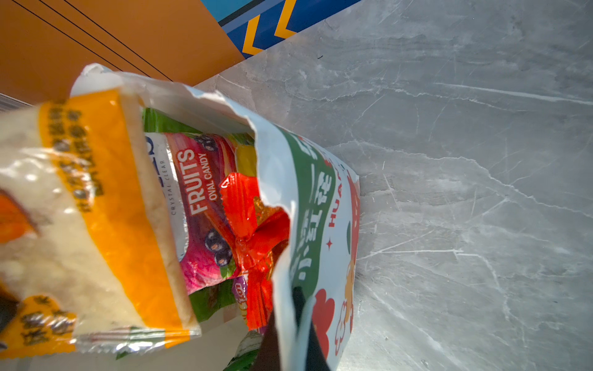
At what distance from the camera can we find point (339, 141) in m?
0.33

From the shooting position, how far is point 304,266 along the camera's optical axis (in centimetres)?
9.1

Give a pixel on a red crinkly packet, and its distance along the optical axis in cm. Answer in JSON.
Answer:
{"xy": [254, 224], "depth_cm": 10.7}

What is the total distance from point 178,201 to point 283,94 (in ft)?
1.05

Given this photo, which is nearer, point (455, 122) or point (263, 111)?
point (455, 122)

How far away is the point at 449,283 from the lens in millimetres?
237

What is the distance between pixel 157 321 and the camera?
8.5cm

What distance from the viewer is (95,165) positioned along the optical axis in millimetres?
73

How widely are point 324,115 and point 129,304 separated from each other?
333mm

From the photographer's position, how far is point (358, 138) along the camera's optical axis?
1.051 ft

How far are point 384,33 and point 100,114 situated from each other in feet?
1.33

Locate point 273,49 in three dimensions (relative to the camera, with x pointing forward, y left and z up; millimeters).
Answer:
(440, 34, 258)

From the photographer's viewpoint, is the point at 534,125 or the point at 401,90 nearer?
the point at 534,125

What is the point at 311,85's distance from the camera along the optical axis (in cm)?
37.9

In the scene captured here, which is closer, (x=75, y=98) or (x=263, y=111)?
(x=75, y=98)

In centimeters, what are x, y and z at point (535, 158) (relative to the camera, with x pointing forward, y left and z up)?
(23.2, -27.4, 2.2)

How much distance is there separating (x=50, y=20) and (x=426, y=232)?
0.71 meters

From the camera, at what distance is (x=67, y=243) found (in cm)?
7.7
